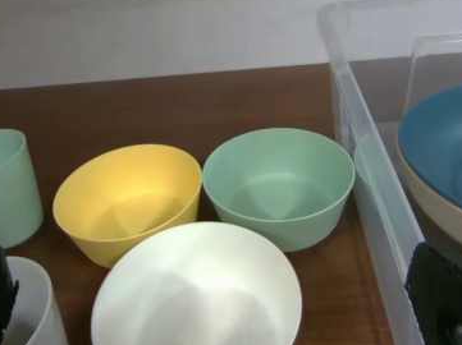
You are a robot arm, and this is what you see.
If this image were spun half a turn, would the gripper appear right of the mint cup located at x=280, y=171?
yes
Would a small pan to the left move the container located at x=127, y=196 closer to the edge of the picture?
no
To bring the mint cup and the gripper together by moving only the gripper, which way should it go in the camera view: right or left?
right
